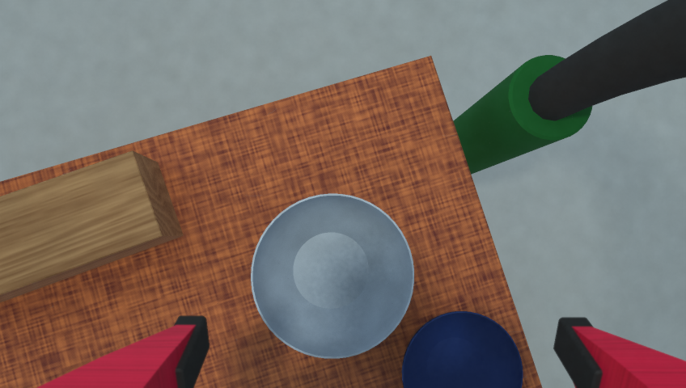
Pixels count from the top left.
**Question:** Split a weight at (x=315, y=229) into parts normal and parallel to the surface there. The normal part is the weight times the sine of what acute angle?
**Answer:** 55°.

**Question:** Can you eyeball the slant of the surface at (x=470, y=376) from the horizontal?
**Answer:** 0°.

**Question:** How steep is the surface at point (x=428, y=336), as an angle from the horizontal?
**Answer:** 29°.

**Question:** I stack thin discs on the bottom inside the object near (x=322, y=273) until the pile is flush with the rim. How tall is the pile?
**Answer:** 0.059 meters.

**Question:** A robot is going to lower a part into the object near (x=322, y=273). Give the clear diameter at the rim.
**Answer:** 0.141 meters.

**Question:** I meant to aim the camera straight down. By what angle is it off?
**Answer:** 6°.

